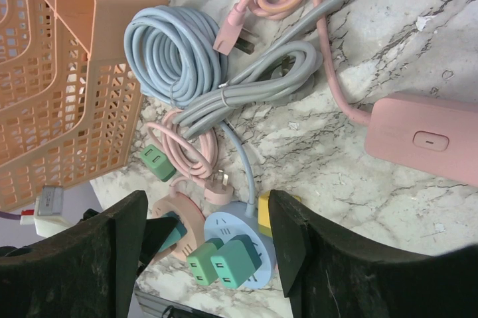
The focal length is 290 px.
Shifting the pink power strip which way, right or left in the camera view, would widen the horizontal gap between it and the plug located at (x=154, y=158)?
right
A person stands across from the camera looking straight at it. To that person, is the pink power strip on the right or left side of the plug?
left
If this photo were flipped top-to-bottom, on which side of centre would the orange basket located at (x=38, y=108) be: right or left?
left
